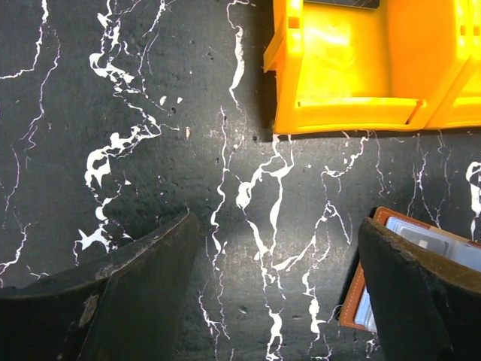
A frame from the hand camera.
Relative to the gripper, the orange tray @ x=358, y=113 is on the right.
